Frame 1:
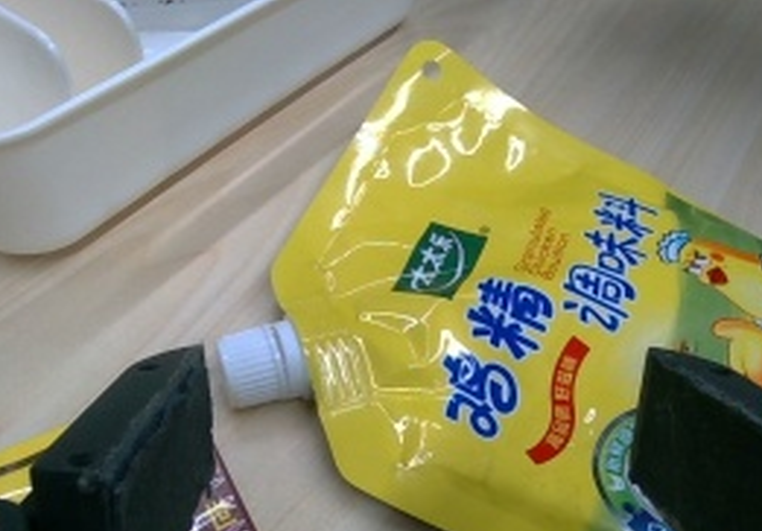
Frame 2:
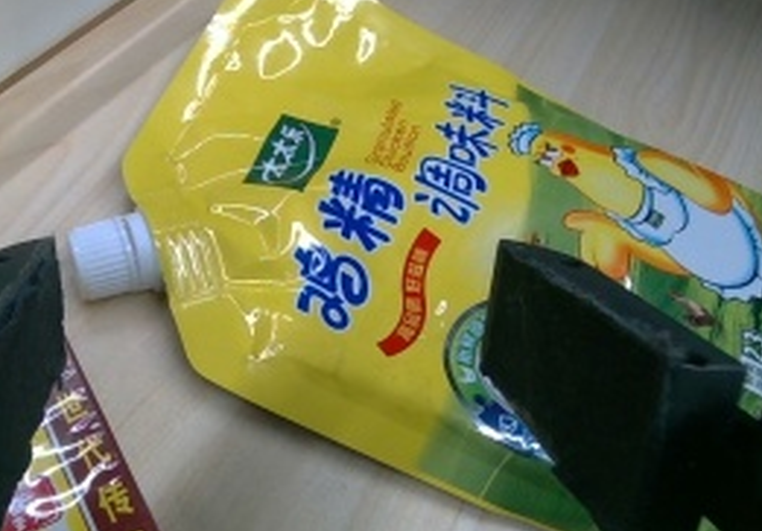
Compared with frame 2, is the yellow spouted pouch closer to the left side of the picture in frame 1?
no
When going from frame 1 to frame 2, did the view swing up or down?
down
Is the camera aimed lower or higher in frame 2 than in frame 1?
lower
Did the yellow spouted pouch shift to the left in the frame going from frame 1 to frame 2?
yes
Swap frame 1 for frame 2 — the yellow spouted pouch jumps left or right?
left
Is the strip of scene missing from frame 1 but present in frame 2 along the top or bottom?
bottom
